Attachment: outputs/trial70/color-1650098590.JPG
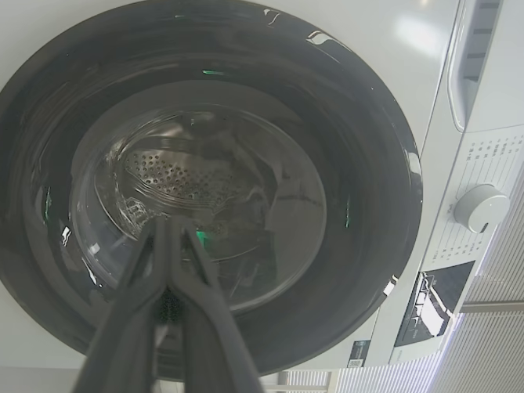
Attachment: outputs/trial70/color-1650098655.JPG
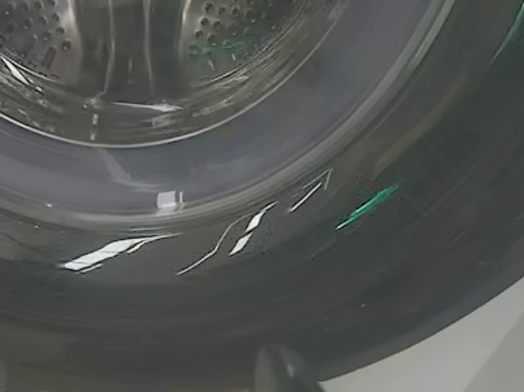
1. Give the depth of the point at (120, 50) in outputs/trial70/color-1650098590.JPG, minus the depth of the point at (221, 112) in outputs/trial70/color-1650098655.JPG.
-4.9cm
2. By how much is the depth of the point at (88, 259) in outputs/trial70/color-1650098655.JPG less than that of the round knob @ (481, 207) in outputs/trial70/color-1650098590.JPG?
15.6cm
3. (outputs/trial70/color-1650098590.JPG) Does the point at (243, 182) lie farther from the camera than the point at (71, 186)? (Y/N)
Y
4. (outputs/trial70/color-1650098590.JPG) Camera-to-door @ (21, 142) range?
34.2cm
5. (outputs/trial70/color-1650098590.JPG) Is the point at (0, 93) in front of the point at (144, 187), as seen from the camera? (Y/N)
Y
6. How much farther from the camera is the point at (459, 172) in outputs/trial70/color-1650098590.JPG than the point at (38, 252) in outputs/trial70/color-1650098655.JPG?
15.0cm
